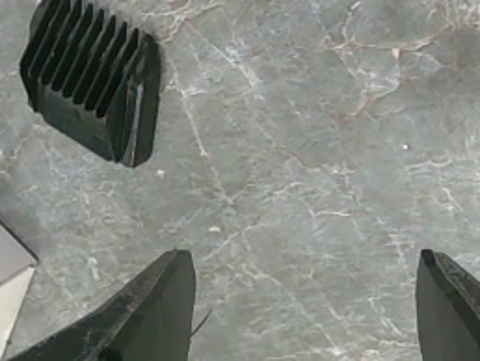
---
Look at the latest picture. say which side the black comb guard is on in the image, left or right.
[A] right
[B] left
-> B
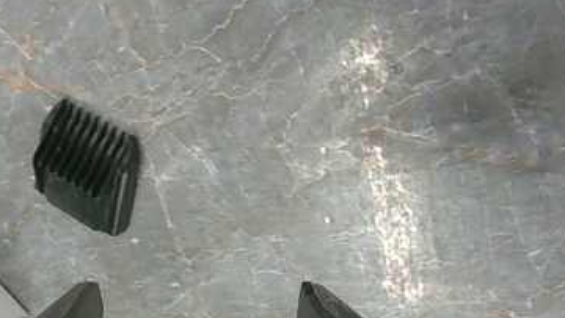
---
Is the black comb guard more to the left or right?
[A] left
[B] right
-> A
